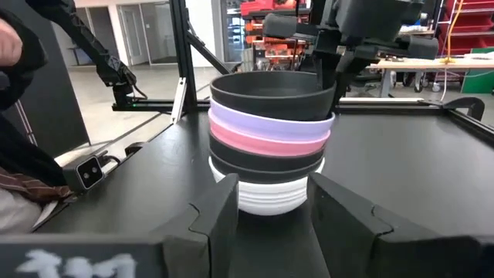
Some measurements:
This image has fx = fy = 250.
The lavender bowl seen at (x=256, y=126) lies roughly 13 centimetres from the fingertips.
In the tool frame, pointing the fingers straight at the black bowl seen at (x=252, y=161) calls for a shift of 1 centimetre to the left and 5 centimetres down.
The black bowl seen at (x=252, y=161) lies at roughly 25 centimetres from the camera.
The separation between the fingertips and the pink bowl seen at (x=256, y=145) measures 14 centimetres.
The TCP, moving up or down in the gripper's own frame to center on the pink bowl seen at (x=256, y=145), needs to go 3 centimetres down.
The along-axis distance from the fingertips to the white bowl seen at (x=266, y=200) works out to 13 centimetres.
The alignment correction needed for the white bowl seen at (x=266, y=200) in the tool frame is 1 centimetre right and 10 centimetres down.
